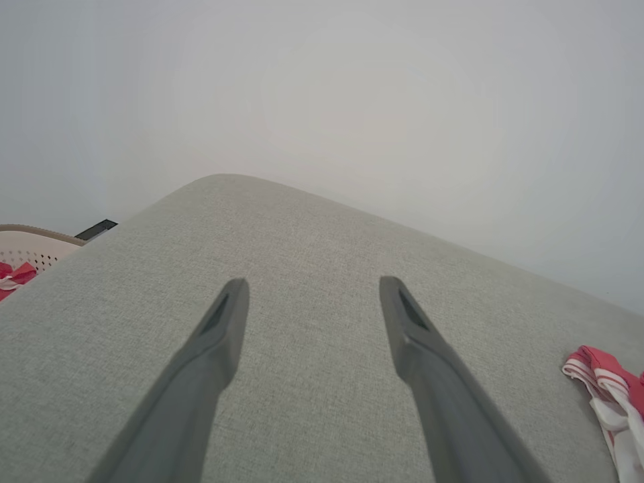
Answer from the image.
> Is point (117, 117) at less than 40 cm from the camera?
No
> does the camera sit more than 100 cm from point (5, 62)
No
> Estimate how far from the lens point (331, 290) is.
31.2 cm
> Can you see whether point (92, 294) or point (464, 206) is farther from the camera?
Point (464, 206)
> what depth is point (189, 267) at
30.2 cm
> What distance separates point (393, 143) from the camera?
61.0 cm
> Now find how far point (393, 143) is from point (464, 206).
19.2 cm
